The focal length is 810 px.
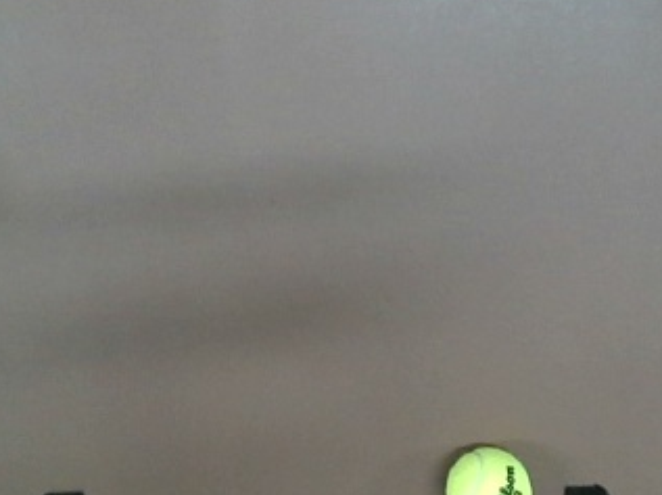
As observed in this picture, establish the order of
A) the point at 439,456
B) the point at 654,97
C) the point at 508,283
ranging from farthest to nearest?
the point at 439,456 → the point at 508,283 → the point at 654,97

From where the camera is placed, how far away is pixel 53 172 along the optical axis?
0.65 metres

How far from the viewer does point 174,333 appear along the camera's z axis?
676 millimetres

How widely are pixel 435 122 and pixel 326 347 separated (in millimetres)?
203

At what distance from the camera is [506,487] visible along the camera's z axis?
2.061 ft

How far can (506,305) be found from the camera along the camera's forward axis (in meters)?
0.64

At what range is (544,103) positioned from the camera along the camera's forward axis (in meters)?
0.60

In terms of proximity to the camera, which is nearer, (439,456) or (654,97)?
(654,97)

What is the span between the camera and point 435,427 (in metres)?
0.68

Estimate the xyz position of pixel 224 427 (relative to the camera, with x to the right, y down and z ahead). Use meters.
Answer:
(-0.088, 0.150, 0.693)

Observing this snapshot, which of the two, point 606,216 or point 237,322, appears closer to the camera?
point 606,216

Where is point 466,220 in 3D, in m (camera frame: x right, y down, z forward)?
(0.107, -0.022, 0.628)

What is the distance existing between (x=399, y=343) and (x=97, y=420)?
265 mm

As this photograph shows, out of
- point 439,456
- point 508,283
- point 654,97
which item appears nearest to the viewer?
point 654,97

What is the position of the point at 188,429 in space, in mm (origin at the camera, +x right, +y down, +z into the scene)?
(-118, 152, 696)

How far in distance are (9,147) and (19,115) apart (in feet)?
0.09

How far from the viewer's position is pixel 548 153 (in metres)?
0.61

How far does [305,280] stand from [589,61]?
0.911 ft

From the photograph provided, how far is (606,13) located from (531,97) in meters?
0.08

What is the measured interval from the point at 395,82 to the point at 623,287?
0.24 meters

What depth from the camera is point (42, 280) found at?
0.68m

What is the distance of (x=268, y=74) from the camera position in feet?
2.02
